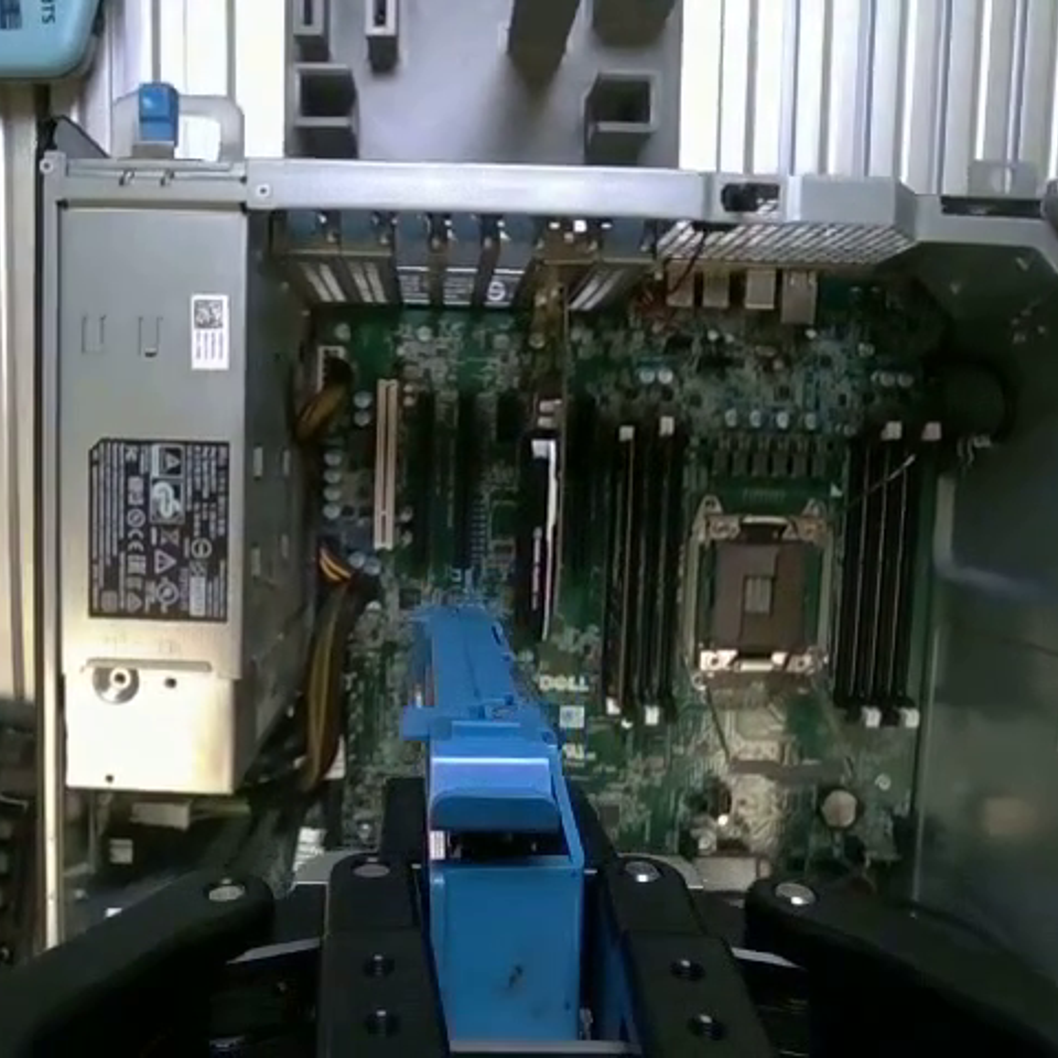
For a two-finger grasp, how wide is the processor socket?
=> 70 millimetres
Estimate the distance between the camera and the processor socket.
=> 455 millimetres
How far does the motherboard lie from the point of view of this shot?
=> 448 millimetres
